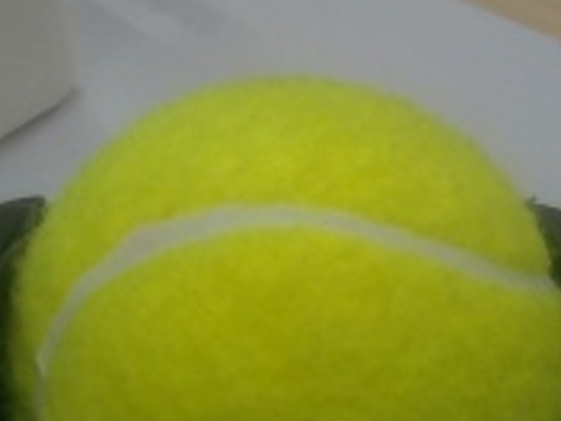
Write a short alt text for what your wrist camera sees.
A close-up of a fuzzy yellow tennis ball with a pale curved seam, above a light grey surface.
Depth-wise, which is further back, point (527, 11) or the yellow tennis ball located at (298, 339)?
point (527, 11)
Calculate the distance from the yellow tennis ball located at (298, 339) to point (1, 49). [mm] Roughly is fine. Number only.
195
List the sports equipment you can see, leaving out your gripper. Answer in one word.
Ball
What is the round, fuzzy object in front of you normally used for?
Playing tennis
Range to point (1, 49) in mm? Roughly is fine. Number only.
211
